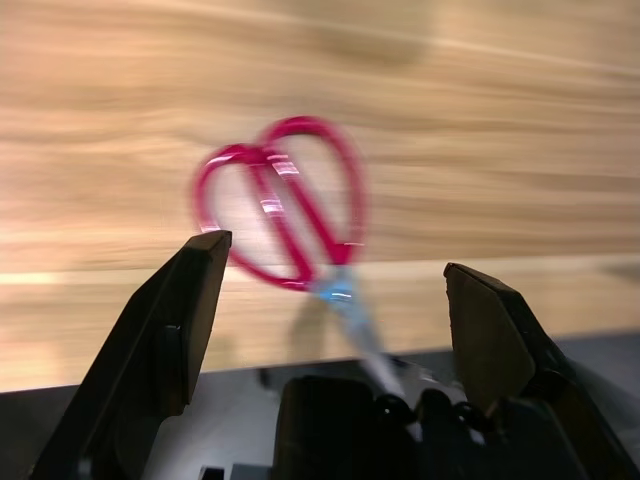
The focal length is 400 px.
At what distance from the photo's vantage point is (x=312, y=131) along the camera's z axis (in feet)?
0.684

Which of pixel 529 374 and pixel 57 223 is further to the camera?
pixel 57 223

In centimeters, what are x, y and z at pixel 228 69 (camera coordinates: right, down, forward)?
(-4.5, -8.9, 20.4)

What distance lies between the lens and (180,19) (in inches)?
7.92

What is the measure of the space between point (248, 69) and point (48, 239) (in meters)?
0.127

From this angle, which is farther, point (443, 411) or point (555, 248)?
point (555, 248)

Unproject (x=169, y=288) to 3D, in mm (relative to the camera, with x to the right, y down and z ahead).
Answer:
(-32, 10, 86)

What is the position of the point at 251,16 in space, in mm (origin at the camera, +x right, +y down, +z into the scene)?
(-33, -119, 208)

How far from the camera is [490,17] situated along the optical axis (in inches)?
9.23

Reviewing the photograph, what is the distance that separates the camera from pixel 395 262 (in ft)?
0.705

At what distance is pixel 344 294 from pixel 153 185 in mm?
110

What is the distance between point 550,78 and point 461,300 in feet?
0.657

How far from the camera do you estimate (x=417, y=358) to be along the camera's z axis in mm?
215

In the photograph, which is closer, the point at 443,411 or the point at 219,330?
the point at 443,411

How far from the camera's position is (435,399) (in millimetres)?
71

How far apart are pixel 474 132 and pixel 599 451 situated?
0.644 feet

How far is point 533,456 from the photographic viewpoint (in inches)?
2.42

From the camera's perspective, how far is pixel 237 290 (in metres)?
0.198

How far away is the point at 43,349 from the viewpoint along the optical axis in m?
0.181

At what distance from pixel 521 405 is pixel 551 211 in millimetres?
201

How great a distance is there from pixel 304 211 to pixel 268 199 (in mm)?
19
